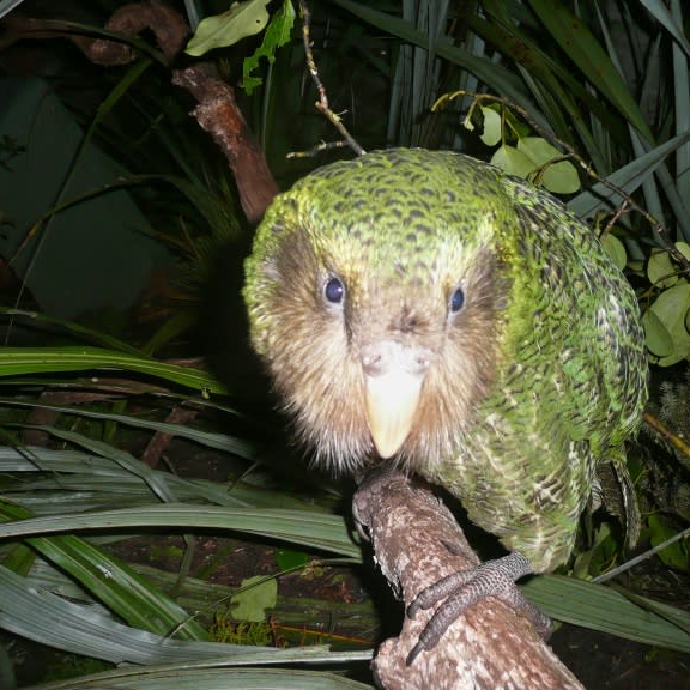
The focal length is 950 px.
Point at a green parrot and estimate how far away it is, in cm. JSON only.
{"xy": [455, 346], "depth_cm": 42.9}
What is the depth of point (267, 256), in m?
0.446
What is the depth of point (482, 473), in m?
0.496
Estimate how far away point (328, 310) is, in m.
0.421
